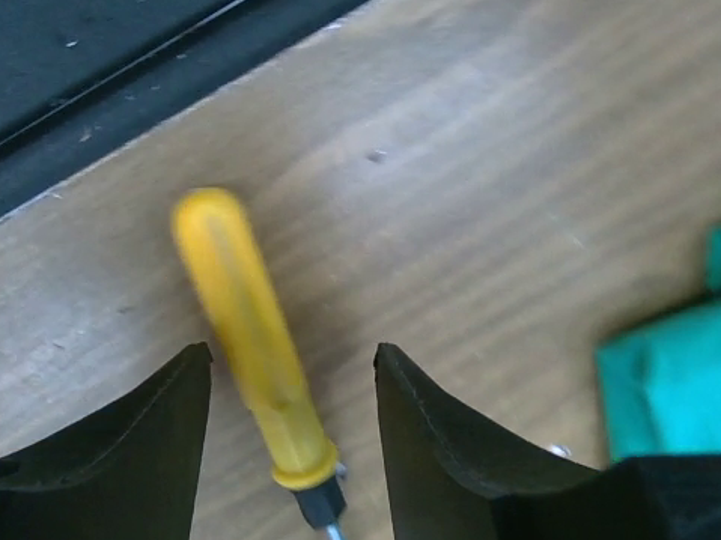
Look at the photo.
**Would the green cloth @ (697, 381) sit on the left once the photo is rotated through 180 degrees?**
yes

**Moving sideways at a steady speed, the yellow screwdriver @ (209, 224) would exit the picture slowest by heading which way, right or left?**
right

